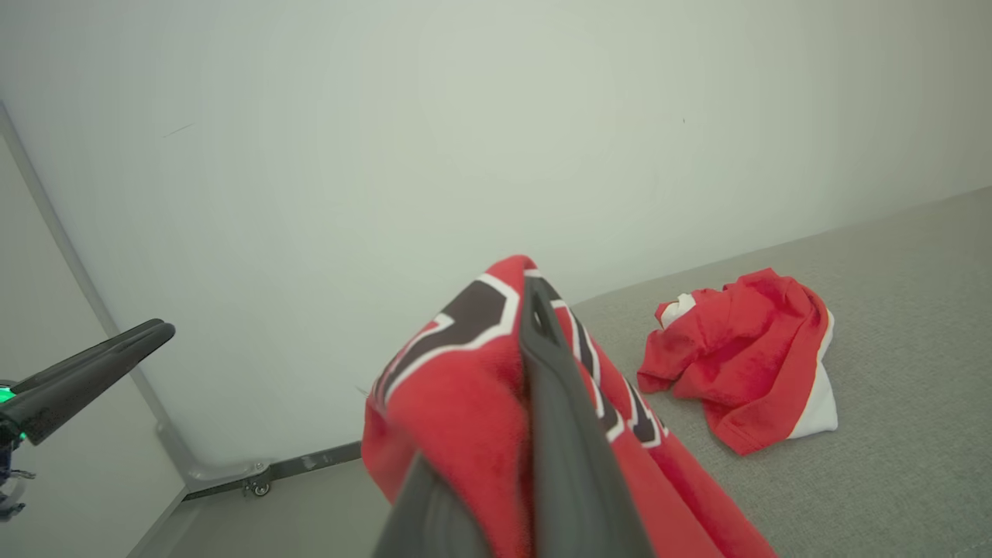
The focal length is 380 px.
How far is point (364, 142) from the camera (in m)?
0.793
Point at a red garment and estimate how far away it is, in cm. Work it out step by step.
Pixel: (738, 343)
Edges: (719, 291), (762, 448)
Size in the image = √((762 − 719)² + (448 − 291)²) = 163 px
True size ≈ 14.3 cm
Distance = focal length × true size ÷ size in the image = 380 × 14.3 ÷ 163 = 33.3 cm
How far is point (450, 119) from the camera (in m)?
0.784
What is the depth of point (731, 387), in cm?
33.2
